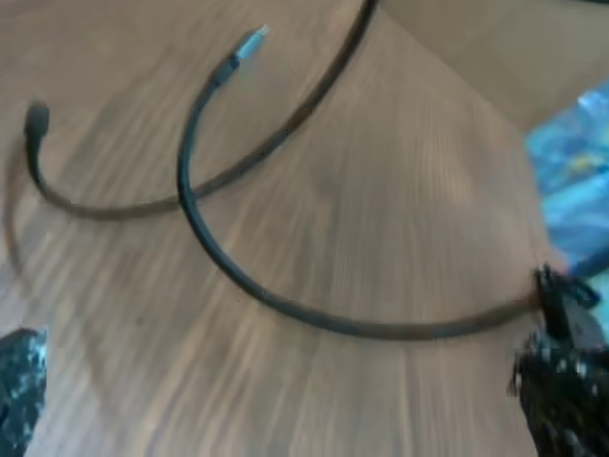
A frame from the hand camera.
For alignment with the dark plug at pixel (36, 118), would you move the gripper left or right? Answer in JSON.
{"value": "left"}
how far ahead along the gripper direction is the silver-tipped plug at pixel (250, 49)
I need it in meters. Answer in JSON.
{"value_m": 0.435}
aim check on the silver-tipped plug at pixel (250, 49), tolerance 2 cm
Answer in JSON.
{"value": false}
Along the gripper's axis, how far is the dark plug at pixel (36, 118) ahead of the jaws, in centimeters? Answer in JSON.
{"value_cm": 21.3}
